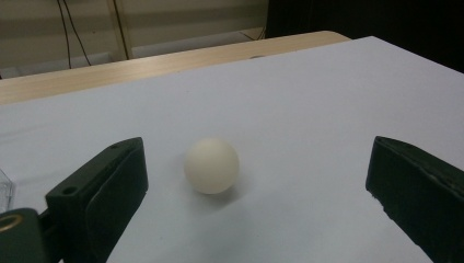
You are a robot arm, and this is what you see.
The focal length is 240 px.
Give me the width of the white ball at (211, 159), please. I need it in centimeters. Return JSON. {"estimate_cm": 3.8}
